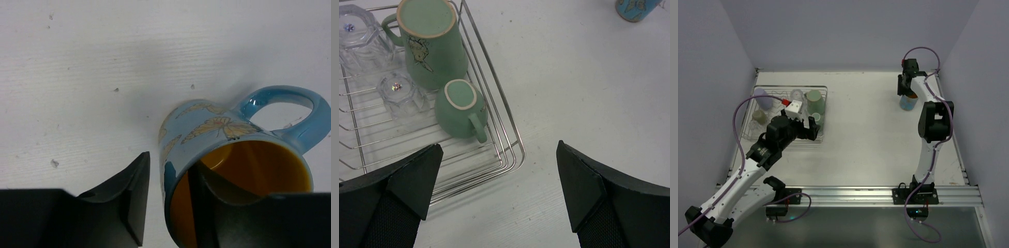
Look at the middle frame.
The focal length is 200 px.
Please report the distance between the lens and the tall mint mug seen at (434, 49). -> Depth: 0.268 m.
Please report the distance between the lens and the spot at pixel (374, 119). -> Depth: 0.335 m.
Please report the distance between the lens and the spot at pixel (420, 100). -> Depth: 0.288 m.
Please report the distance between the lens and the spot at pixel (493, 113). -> Depth: 0.373 m.
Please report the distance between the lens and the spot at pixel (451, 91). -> Depth: 0.287 m.
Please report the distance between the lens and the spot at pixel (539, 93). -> Depth: 0.402 m.
